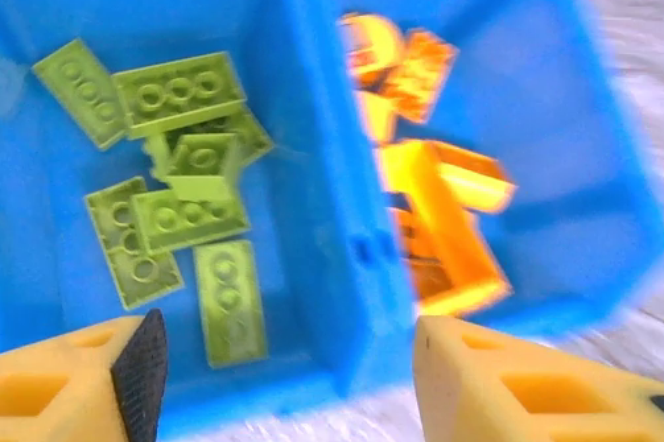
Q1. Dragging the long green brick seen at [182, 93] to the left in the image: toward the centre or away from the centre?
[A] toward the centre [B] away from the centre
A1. [B] away from the centre

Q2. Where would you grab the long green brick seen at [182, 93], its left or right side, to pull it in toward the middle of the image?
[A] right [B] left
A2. [A] right

